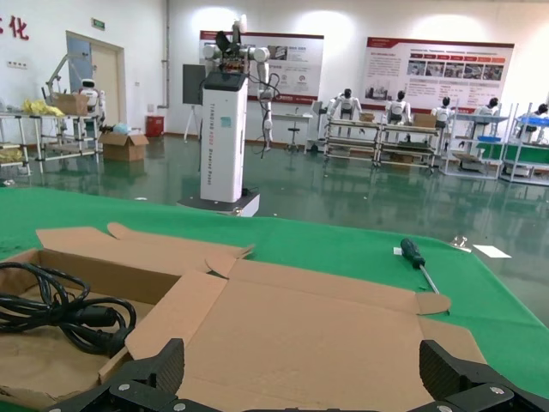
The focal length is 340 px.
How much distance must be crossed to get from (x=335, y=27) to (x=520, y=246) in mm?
4932

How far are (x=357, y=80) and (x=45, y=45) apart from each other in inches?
200.36

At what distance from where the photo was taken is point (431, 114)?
231.98 inches

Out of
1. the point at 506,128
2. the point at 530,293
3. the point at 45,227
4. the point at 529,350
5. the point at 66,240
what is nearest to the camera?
the point at 529,350

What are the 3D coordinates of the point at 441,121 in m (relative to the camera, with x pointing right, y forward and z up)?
(2.768, 5.603, 1.452)

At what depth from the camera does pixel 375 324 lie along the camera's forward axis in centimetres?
40.7

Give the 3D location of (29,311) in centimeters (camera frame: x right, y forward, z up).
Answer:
(-27.5, 37.0, -11.5)

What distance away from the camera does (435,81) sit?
236.90 inches

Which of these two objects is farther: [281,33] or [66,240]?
[281,33]

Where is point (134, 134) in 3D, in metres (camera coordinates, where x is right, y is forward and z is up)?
(-2.206, 5.196, 1.143)

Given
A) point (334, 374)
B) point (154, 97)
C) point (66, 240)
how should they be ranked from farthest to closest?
point (154, 97), point (66, 240), point (334, 374)

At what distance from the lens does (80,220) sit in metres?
0.735

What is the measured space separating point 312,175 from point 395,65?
9.420 ft

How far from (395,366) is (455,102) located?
6.856 meters

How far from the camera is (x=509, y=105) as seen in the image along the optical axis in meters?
5.805

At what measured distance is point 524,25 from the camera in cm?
555.6

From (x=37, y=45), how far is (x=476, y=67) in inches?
275.82

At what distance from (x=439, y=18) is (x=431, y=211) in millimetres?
4034

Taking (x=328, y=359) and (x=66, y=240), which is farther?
(x=66, y=240)

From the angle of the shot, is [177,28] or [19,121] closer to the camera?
[19,121]

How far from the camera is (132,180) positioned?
411.7cm

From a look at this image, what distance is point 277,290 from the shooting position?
47.0 centimetres

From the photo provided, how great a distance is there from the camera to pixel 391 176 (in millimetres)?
5309
